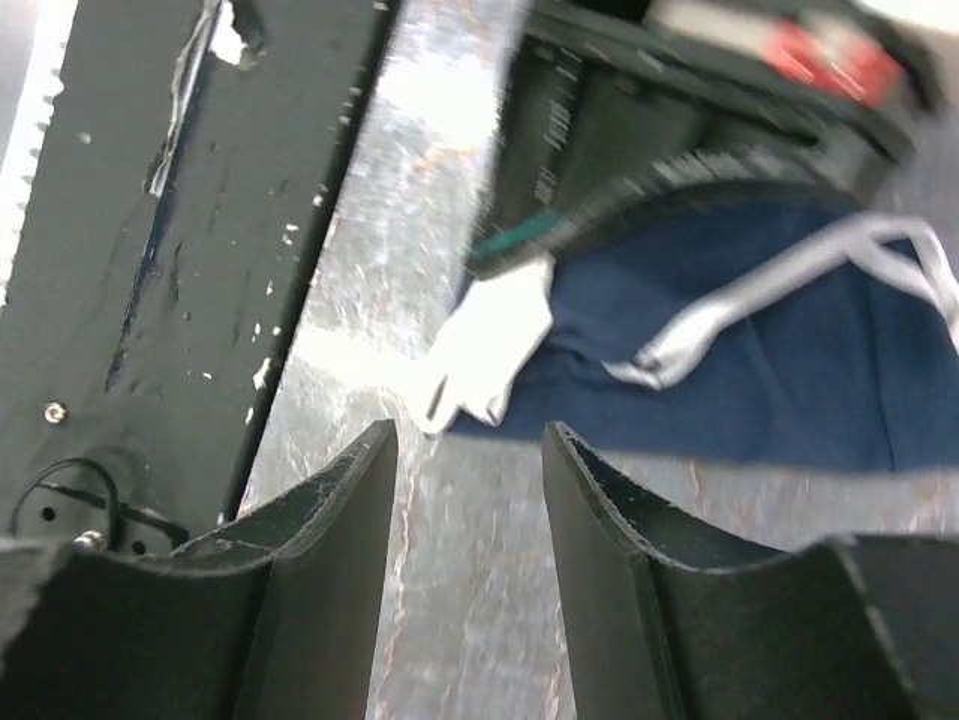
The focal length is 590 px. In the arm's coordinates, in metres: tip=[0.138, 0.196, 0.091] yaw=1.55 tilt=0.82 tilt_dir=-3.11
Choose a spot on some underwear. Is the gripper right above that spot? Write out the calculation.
Underwear: at (749, 360)
Going straight down, the gripper lands at: (479, 412)
Offset right in the image ≈ 0.099 m
Offset up in the image ≈ 0.017 m
Image right, in the arm's axes = (cos(yaw), sin(yaw)) = (cos(1.55), sin(1.55)) = (0.021, 1.000)
Image up, in the arm's axes = (-sin(yaw), cos(yaw)) = (-1.000, 0.021)
Move = offset right * image right + offset up * image up = 0.099 * (0.021, 1.000) + 0.017 * (-1.000, 0.021) = (-0.015, 0.099) m
Goal = tip + move = (0.138, 0.196) + (-0.015, 0.099) = (0.123, 0.295) m
Distance to move = sqrt((-0.015)^2 + 0.099^2) = 0.100 m
Lined up (within 0.02 m)? 0.100 >= 0.02, so no
